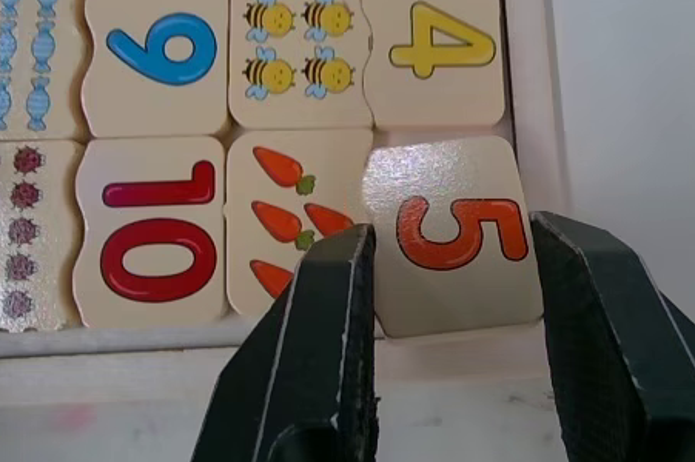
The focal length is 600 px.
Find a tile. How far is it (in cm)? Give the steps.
Location: (456, 262)
Edge pixels: (439, 143), (462, 330)
Size in pixels = √((462 − 439)² + (330 − 143)²) = 188 px
True size ≈ 3.2 cm
Distance = focal length × true size / size in pixels = 600 × 3.2 / 188 = 10.2 cm
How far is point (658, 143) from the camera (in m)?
0.12
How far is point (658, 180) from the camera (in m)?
0.12
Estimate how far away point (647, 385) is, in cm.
6.0
